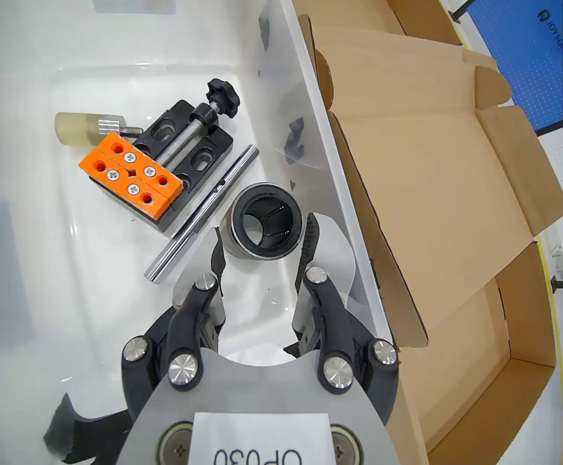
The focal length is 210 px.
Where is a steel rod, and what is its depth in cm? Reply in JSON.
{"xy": [203, 212], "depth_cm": 19.0}
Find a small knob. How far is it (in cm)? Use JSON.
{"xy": [85, 129], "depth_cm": 16.8}
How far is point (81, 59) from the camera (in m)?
0.180
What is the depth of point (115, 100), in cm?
18.4
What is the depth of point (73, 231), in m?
0.164
